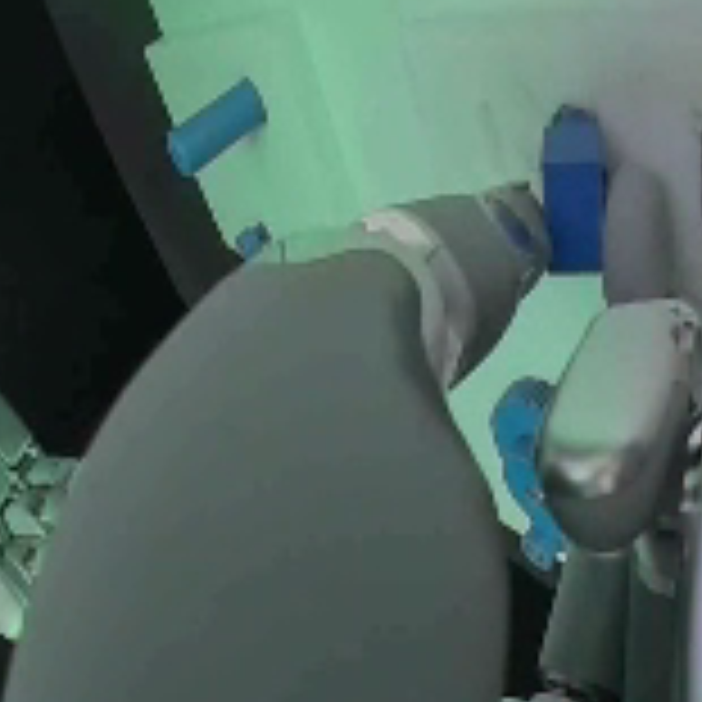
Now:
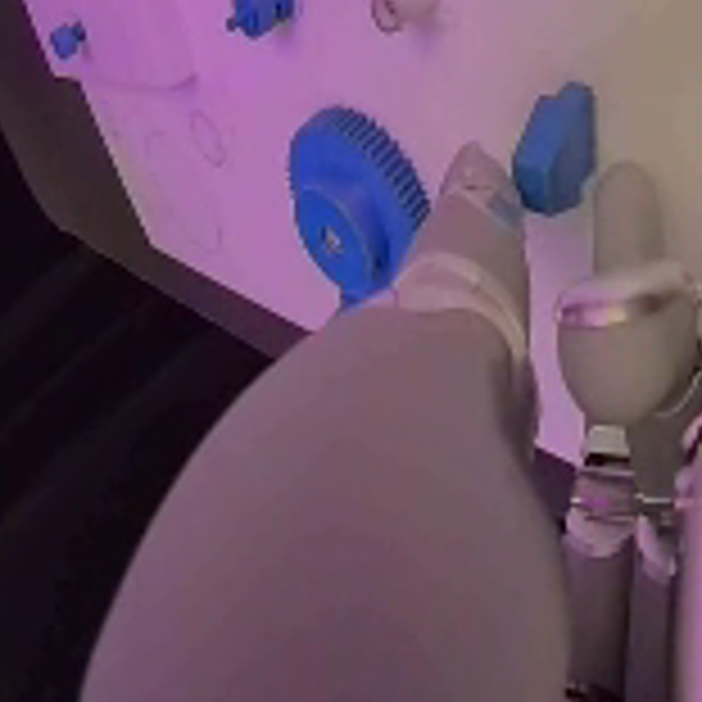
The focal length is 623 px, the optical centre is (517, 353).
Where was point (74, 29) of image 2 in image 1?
[258, 230]
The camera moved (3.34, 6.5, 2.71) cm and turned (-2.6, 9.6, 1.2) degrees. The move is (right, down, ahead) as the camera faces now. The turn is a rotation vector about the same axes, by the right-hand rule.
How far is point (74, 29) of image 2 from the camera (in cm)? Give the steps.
In image 1: (258, 230)
Lens distortion: too large to triangulate
Estimated depth: about 23.4 cm
